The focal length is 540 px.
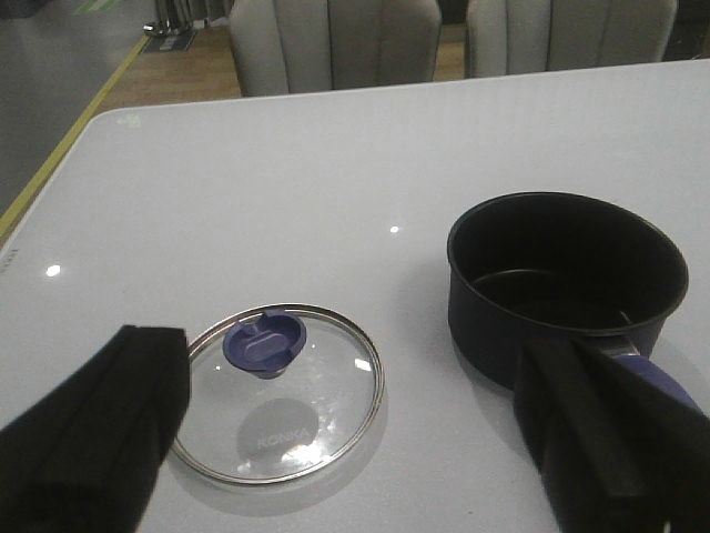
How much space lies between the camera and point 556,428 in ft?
0.293

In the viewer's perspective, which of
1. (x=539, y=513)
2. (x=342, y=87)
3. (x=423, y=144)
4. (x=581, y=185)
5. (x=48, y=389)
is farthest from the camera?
(x=342, y=87)

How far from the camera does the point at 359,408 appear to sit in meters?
0.415

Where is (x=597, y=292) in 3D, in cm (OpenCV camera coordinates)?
(21.1, 4.4, 48.0)

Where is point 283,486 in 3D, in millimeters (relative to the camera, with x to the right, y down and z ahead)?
(-49, 165, 369)

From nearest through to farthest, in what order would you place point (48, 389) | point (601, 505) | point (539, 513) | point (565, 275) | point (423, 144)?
point (601, 505) < point (539, 513) < point (48, 389) < point (565, 275) < point (423, 144)

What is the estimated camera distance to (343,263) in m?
0.554

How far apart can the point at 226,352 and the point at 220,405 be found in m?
0.060

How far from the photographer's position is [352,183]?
0.681 meters

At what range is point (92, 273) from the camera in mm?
561

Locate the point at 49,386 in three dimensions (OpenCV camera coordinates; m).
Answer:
(-0.251, 0.118, 0.448)

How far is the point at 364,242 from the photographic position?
1.907ft

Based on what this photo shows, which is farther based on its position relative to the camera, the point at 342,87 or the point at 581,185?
the point at 342,87

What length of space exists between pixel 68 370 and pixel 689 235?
0.602m

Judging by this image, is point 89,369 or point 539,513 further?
point 539,513

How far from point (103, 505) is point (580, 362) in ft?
0.254

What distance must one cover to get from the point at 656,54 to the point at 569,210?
1030mm

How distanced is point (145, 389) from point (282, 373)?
12.71 inches

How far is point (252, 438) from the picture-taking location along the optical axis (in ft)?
1.310

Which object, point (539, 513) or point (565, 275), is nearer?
point (539, 513)

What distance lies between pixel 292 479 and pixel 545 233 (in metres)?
0.296

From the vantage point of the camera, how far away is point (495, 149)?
0.733m

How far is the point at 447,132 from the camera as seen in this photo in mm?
777
